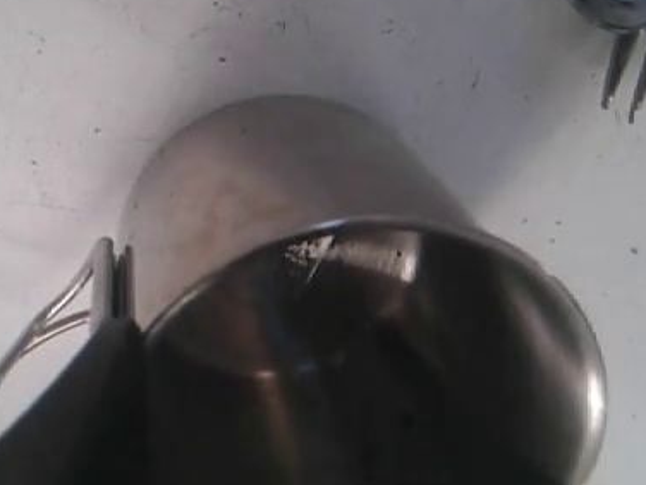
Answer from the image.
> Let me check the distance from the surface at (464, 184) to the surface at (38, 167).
100mm
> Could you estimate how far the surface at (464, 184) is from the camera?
207mm
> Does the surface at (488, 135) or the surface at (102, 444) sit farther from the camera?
The surface at (488, 135)
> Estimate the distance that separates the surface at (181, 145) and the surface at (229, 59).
22mm
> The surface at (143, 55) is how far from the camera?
177mm
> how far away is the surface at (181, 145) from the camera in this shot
180mm
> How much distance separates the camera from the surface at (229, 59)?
181mm
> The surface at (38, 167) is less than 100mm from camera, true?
No
